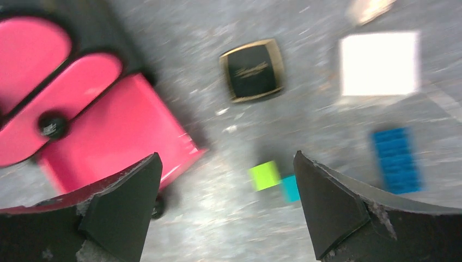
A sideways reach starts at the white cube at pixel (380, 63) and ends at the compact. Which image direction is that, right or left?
left
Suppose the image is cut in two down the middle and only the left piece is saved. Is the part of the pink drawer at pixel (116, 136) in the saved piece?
yes
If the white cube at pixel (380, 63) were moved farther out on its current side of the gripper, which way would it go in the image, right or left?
right
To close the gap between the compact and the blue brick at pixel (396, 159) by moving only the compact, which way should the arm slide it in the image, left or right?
right
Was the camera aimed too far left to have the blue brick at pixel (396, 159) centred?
yes
